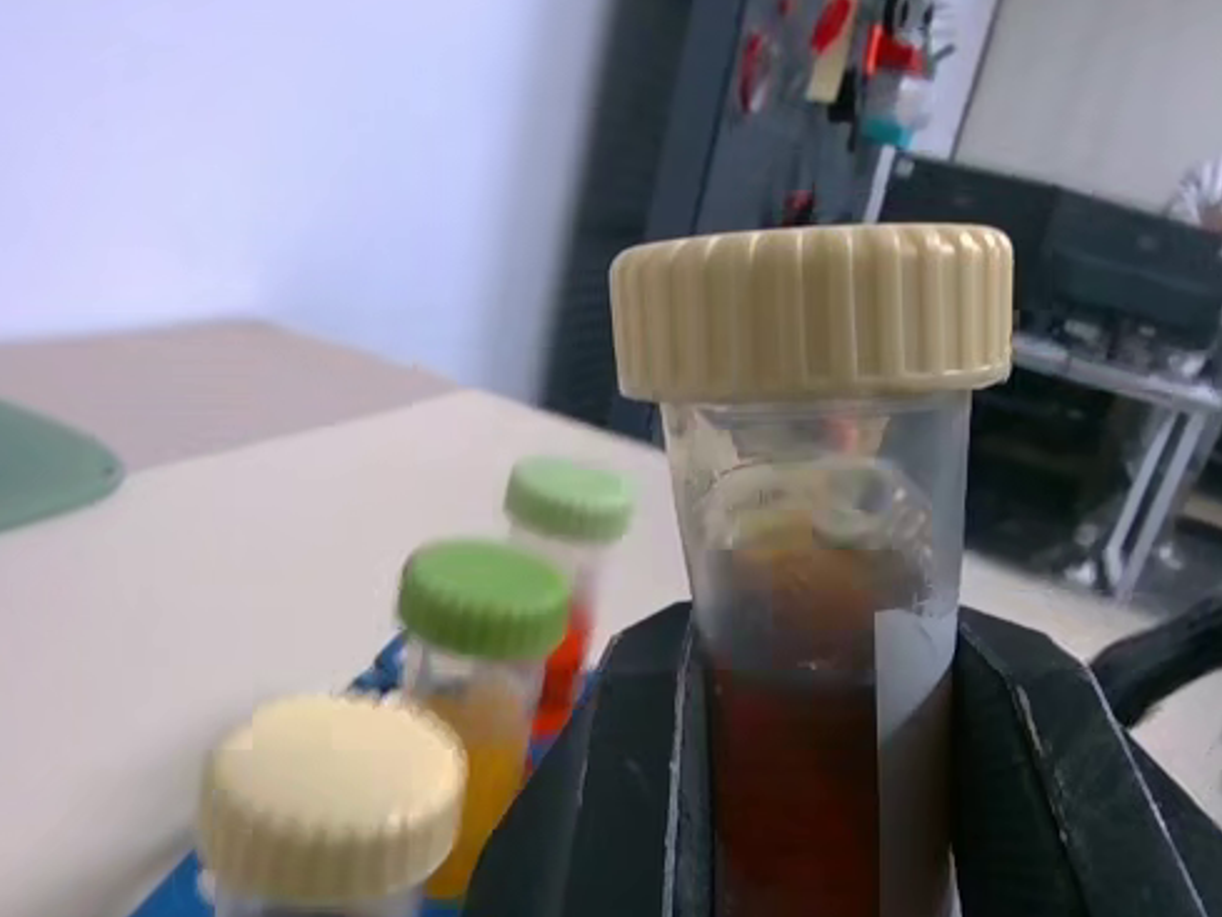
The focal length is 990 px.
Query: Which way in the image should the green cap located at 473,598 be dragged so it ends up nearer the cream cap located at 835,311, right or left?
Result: right
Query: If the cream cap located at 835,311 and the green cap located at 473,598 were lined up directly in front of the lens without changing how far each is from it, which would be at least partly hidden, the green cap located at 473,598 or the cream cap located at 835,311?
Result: the green cap
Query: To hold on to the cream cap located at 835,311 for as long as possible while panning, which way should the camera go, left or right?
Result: right
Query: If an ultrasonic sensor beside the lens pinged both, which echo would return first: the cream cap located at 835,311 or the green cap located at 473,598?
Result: the cream cap
